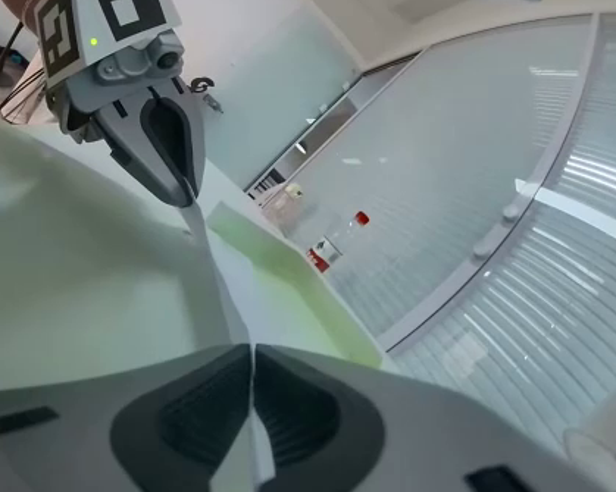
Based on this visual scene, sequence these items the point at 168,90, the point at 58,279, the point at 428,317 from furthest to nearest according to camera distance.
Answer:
the point at 428,317
the point at 168,90
the point at 58,279

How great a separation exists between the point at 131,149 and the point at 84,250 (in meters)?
0.087

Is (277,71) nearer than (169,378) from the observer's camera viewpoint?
No

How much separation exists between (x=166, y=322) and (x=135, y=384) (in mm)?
103

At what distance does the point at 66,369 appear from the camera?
6.1 centimetres

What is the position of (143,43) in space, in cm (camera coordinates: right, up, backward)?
(-10.3, 14.2, -9.2)

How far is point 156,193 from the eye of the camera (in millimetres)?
155

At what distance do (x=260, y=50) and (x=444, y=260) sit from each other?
82.72 inches

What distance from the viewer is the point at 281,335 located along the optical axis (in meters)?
0.262

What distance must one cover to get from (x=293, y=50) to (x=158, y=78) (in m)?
2.167

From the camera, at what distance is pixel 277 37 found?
1.510 meters

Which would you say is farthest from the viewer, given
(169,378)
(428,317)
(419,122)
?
(419,122)

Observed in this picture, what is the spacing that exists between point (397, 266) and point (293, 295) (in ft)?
0.883

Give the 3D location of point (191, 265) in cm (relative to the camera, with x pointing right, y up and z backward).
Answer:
(-12.2, -2.1, -21.5)

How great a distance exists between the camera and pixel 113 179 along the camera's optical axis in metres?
0.200

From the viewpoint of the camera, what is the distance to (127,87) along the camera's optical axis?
0.339 ft

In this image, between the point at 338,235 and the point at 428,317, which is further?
the point at 338,235

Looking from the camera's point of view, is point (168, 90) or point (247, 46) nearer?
point (168, 90)

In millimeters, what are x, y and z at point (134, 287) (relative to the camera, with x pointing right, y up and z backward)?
(-130, -33, -136)

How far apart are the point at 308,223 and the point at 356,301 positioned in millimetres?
437

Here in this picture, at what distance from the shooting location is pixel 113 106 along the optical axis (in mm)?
102

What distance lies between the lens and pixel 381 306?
1.590ft

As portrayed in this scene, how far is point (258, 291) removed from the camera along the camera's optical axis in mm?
305
